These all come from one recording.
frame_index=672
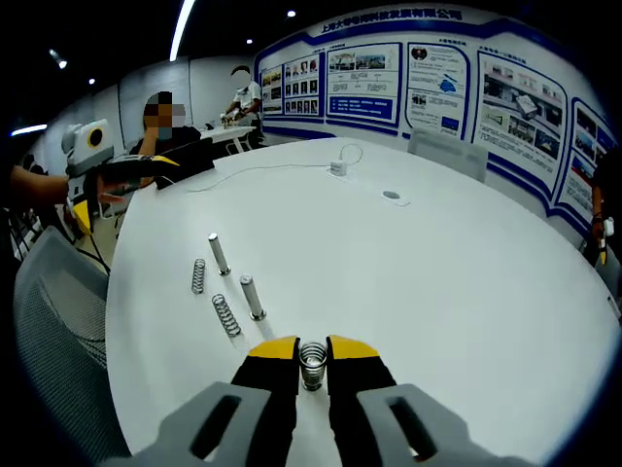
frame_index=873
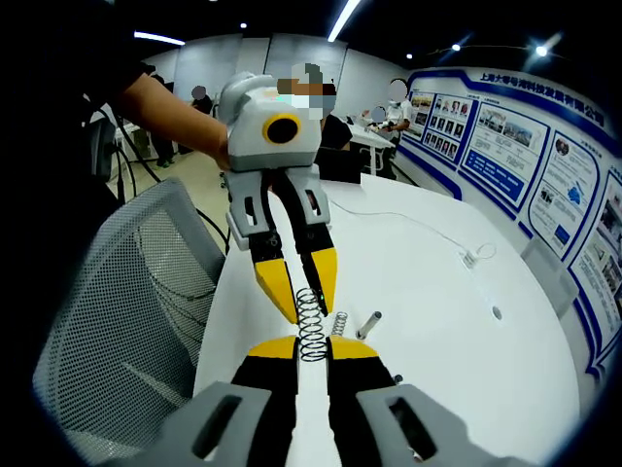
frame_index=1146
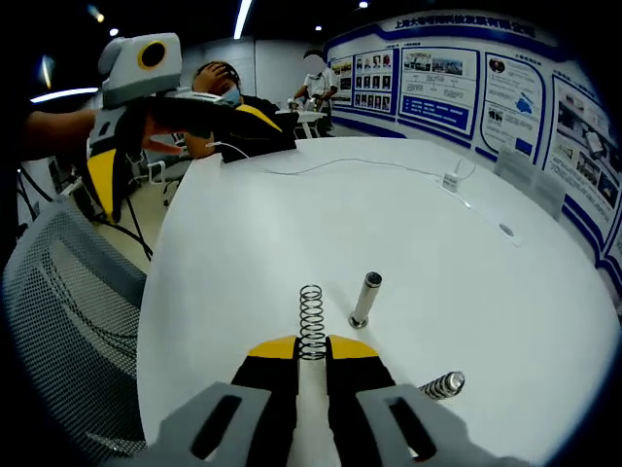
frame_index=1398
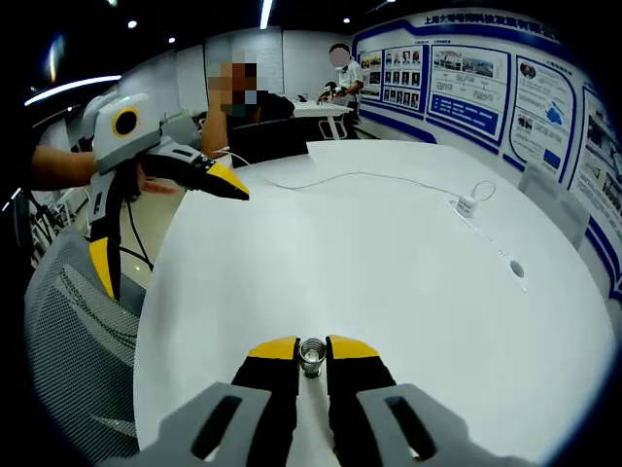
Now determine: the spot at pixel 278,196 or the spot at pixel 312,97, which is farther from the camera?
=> The spot at pixel 312,97.
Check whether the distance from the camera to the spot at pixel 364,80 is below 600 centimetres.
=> Yes.
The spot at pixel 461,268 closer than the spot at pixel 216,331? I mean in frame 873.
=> No.
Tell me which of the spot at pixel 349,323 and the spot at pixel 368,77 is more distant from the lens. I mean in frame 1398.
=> The spot at pixel 368,77.
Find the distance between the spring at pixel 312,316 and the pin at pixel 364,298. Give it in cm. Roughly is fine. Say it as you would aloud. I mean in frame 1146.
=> Five centimetres.
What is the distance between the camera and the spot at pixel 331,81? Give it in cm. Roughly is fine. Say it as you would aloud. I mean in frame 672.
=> Two hundred twenty-two centimetres.
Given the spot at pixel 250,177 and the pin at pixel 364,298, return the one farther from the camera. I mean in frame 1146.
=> The spot at pixel 250,177.
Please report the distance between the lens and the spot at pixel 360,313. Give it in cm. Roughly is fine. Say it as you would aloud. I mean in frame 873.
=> Twenty-nine centimetres.
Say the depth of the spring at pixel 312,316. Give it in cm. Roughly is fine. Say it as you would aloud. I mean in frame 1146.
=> Seventeen centimetres.
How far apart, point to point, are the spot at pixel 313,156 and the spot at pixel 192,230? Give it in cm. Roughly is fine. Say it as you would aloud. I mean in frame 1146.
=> Thirty-eight centimetres.
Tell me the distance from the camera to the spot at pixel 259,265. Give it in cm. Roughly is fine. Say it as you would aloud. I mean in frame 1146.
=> Twenty-one centimetres.
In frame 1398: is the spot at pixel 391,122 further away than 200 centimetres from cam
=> Yes.
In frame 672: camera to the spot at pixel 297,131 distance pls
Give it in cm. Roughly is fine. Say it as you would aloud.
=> Three hundred twenty-seven centimetres.
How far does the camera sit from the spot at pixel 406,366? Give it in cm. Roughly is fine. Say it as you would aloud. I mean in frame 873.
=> Twenty-three centimetres.
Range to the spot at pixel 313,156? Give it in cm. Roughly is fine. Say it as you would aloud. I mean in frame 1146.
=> Fifty-three centimetres.
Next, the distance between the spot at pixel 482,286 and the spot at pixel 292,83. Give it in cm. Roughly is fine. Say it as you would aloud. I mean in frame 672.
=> Three hundred eighty-one centimetres.
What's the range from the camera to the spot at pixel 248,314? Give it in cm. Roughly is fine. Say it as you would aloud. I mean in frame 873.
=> Twenty-six centimetres.
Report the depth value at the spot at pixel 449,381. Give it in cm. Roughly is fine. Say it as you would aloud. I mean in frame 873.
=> Twenty-one centimetres.
